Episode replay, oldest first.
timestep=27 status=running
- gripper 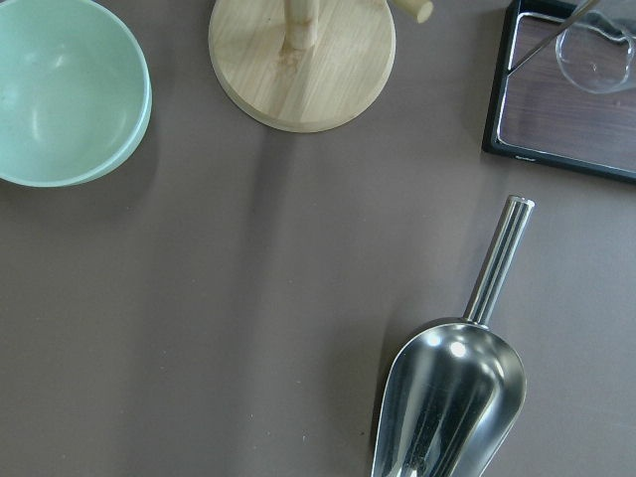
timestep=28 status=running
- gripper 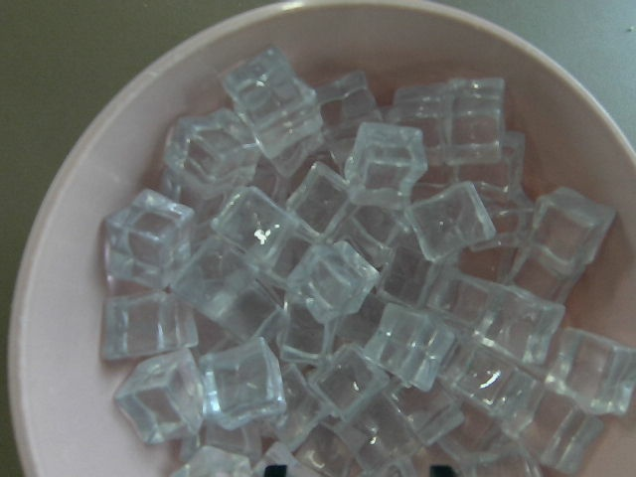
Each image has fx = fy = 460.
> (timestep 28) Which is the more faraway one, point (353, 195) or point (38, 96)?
point (38, 96)
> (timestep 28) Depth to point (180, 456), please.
0.165 m
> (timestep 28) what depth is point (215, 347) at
0.168 m
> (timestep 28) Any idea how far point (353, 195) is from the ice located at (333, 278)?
0.032 m
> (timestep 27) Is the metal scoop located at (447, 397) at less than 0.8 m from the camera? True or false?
true
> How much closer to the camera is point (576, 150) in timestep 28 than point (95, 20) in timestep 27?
0.161 m
